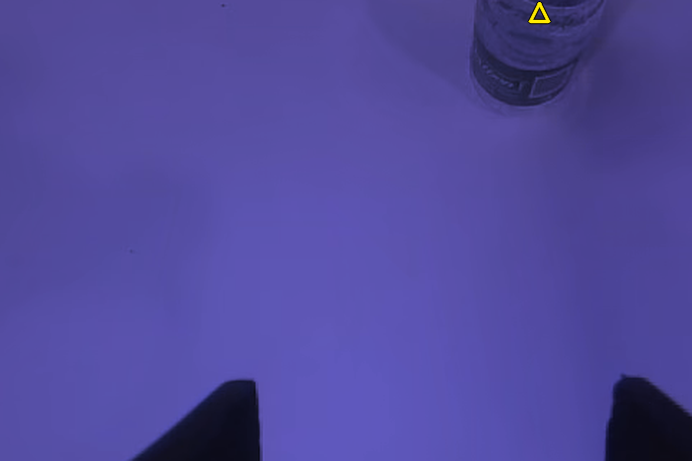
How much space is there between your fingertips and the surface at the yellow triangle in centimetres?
23.5 cm

